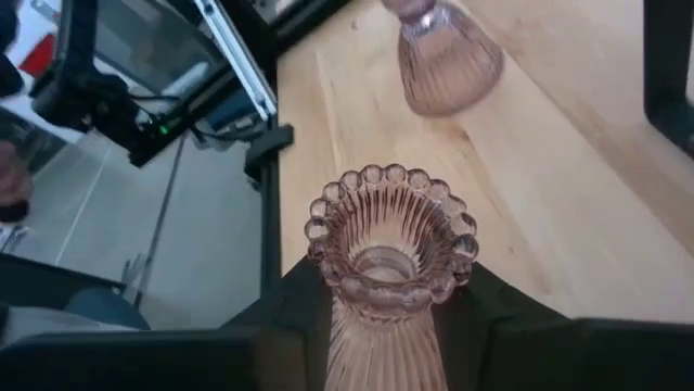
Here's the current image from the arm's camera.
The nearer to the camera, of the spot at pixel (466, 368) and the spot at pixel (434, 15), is the spot at pixel (466, 368).
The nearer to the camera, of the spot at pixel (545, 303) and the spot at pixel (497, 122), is the spot at pixel (545, 303).
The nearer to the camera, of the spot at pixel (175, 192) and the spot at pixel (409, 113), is the spot at pixel (409, 113).
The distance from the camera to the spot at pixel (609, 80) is 179 millimetres.
